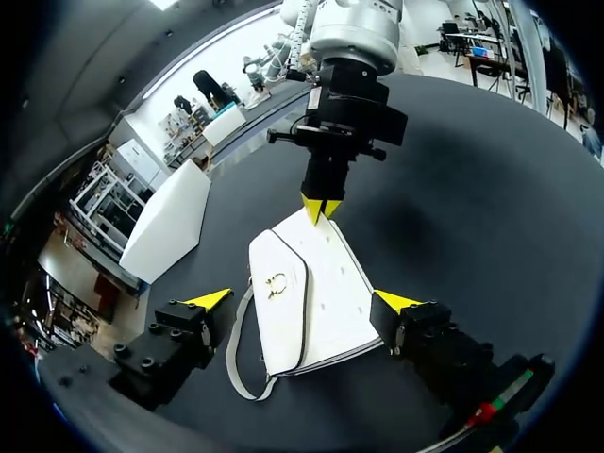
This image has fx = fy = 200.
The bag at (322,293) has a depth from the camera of 0.193 meters.
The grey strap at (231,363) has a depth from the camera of 0.236 meters.
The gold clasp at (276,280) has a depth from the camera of 0.231 meters.
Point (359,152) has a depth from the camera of 0.214 meters.
